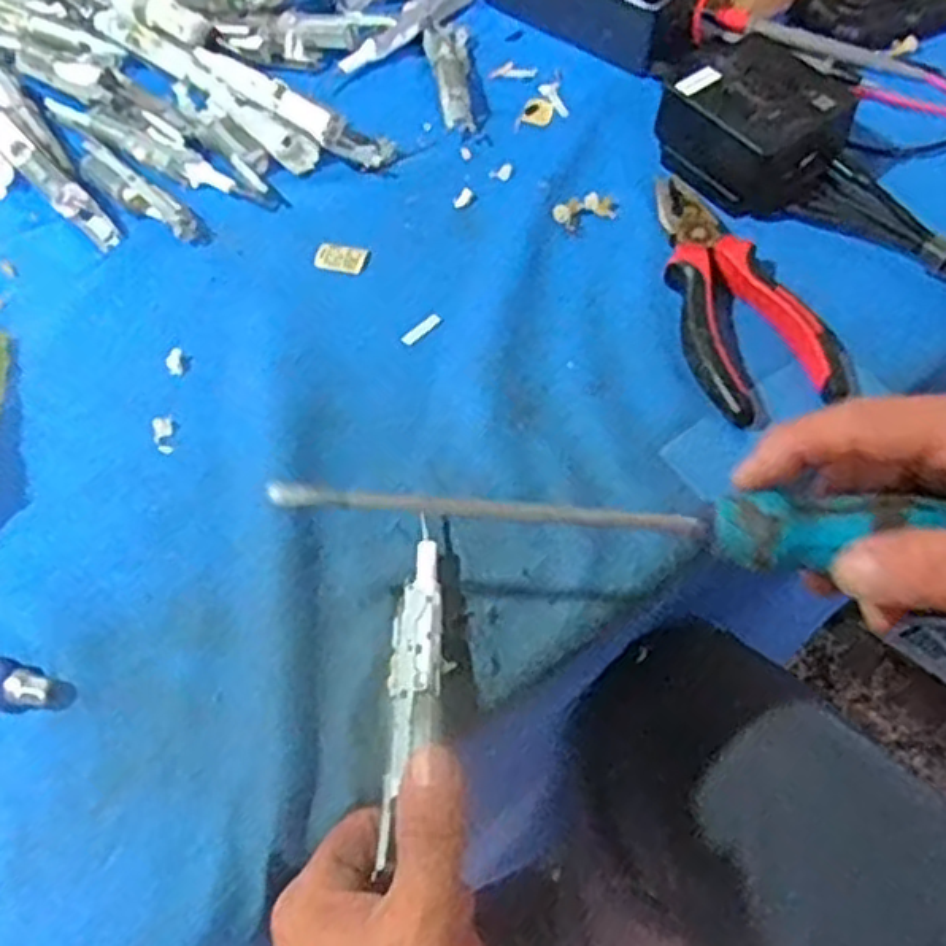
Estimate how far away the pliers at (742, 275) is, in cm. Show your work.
Edge pixels: (657, 180), (849, 398)
Real span across the line of sight ~ 14.6 cm
Span in pixels = sqrt((849 - 657)**2 + (398 - 180)**2) = 290 px
Focal length ~ 960 px
Distance = focal length * real span / span in pixels = 960 * 14.6 / 290 = 48.3 cm
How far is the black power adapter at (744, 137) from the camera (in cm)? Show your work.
Edge pixels: (679, 67), (823, 174)
Real span across the line of sight ~ 9.7 cm
Span in pixels = sqrt((823 - 679)**2 + (174 - 67)**2) = 179 px
Distance = focal length * real span / span in pixels = 960 * 9.7 / 179 = 52.0 cm
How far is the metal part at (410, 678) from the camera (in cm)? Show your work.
Edge pixels: (424, 514), (387, 881)
Real span across the line of sight ~ 14.1 cm
Span in pixels = sqrt((424 - 387)**2 + (881 - 514)**2) = 369 px
Distance = focal length * real span / span in pixels = 960 * 14.1 / 369 = 36.7 cm
